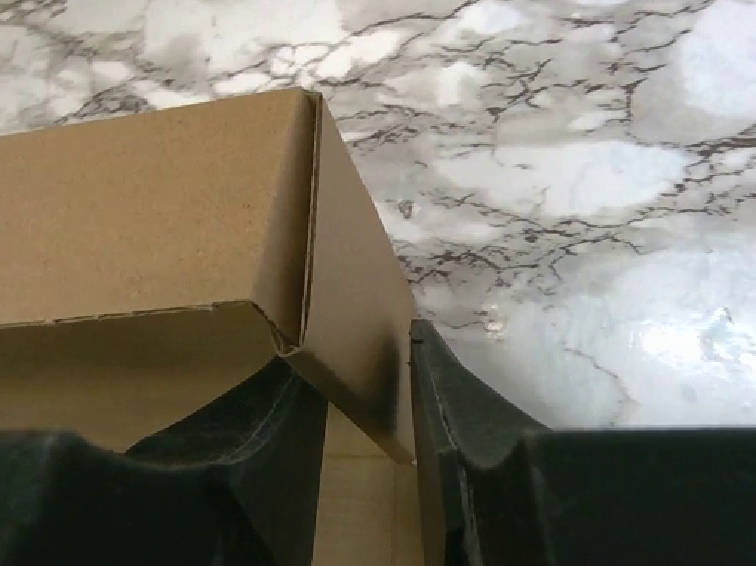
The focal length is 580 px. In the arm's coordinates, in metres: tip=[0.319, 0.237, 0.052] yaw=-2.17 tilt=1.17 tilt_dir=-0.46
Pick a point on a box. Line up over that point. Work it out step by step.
Box: at (116, 267)
Where the gripper would land: (368, 336)
Gap right in the picture: about -0.019 m
Gap up in the picture: about 0.003 m
Picture right, in the arm's axes = (cos(yaw), sin(yaw)) = (cos(-2.17), sin(-2.17)) = (-0.564, -0.826)
Picture up, in the arm's axes = (-sin(yaw), cos(yaw)) = (0.826, -0.564)
Move = gap right * picture right + gap up * picture up = -0.019 * (-0.564, -0.826) + 0.003 * (0.826, -0.564) = (0.013, 0.014) m
Goal = tip + move = (0.319, 0.237) + (0.013, 0.014) = (0.332, 0.251) m
Distance to move = sqrt(0.013^2 + 0.014^2) = 0.019 m
Lined up already (within 0.02 m)? 0.019 < 0.02, so yes
